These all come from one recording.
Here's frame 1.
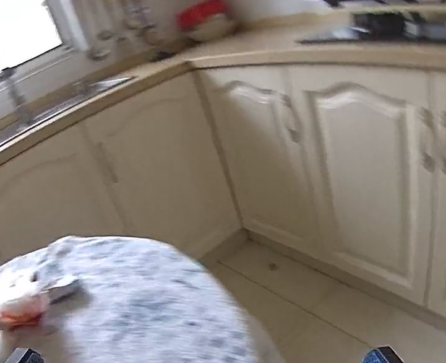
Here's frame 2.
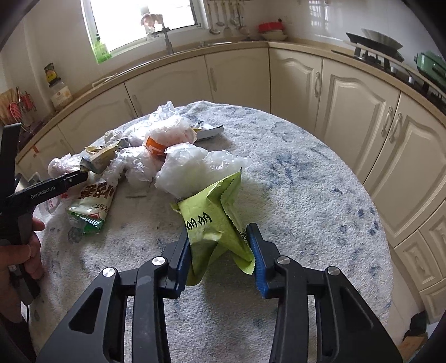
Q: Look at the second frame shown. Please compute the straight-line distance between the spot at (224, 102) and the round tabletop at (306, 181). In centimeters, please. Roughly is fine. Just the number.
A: 90
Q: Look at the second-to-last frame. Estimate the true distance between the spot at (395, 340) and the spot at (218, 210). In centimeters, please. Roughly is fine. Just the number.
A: 76
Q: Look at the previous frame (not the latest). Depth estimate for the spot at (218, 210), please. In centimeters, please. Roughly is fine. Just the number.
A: 139
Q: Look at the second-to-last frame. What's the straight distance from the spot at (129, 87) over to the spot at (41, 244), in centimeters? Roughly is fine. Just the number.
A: 53
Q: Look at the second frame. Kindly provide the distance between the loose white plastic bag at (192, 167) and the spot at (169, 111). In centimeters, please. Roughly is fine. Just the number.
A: 12
